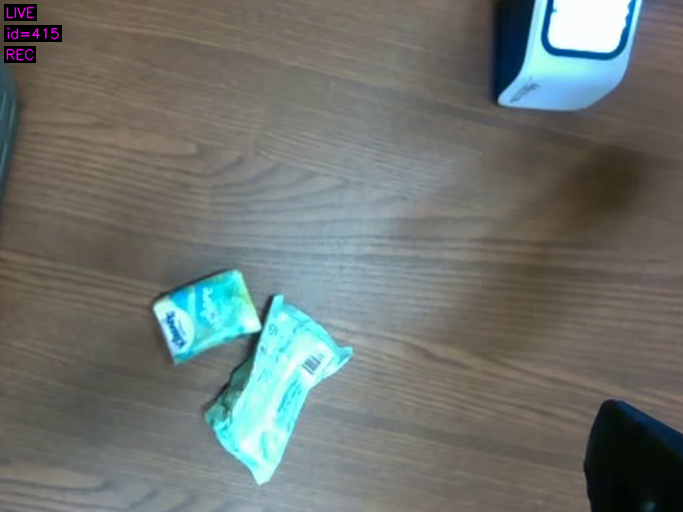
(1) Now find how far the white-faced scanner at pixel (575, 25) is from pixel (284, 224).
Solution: 11.0 in
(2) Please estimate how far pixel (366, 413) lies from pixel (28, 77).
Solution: 15.8 in
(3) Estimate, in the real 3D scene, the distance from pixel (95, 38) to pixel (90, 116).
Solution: 2.7 in
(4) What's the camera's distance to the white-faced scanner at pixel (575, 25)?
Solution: 17.3 in
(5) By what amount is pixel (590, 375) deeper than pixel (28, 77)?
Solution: 3.9 in
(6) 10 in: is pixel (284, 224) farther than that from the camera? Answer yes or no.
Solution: Yes
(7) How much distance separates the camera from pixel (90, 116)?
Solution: 16.5 in
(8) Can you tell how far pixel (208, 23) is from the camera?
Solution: 17.6 in
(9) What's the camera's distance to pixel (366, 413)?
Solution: 18.2 in
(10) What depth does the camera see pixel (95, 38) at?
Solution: 16.7 in
